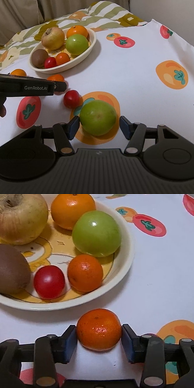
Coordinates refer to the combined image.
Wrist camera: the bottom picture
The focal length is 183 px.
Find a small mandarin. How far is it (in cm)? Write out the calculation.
Position in the image: (85, 272)
Edges: (68, 279), (102, 267)
Size in the image = √((102 − 68)² + (279 − 267)²) = 36 px
Real size ≈ 3.5 cm
Depth = focal length × real size ÷ size in the image = 183 × 3.5 ÷ 36 = 17.8 cm
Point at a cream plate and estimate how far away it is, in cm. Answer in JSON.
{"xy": [43, 307], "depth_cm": 14.4}
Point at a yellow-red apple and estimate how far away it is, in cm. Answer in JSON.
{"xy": [19, 216], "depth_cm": 17.0}
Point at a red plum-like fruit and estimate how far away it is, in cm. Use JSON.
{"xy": [49, 282], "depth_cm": 16.5}
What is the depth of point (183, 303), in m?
0.214
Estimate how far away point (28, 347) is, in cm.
10.2
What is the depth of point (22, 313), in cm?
17.3
